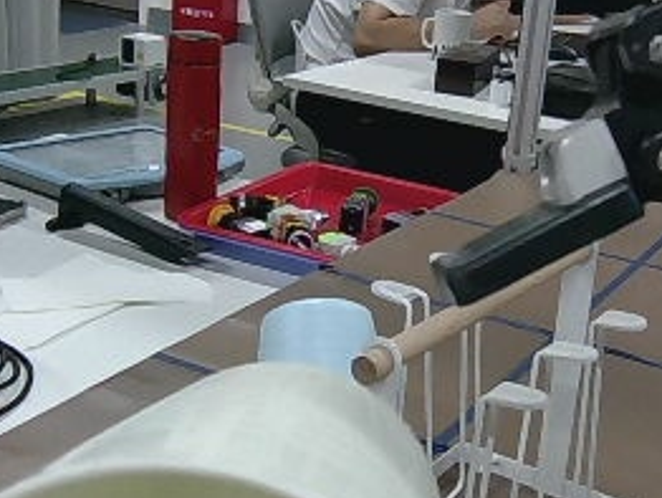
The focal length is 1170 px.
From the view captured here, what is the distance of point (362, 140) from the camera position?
7.459ft

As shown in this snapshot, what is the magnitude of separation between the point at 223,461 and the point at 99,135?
1535mm

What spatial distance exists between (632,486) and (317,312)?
0.299m

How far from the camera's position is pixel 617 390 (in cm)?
89.4

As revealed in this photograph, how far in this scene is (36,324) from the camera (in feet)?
3.669

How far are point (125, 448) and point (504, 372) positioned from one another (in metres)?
0.759

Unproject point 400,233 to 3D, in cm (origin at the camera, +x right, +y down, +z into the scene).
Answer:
(7.1, -1.5, 119.4)

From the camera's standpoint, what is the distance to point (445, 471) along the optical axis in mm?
752

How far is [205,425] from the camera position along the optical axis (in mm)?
171

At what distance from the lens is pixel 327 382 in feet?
0.681

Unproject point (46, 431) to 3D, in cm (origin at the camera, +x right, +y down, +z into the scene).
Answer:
(-18.5, 11.9, 77.4)

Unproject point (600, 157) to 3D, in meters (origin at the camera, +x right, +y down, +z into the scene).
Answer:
(0.046, -0.016, 0.198)

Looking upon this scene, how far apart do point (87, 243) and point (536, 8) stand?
0.566 meters

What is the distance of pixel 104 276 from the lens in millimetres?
1247

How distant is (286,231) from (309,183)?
0.716 ft

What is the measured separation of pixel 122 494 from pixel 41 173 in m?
1.309

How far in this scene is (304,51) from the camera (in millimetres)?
2722

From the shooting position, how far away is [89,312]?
115.9cm
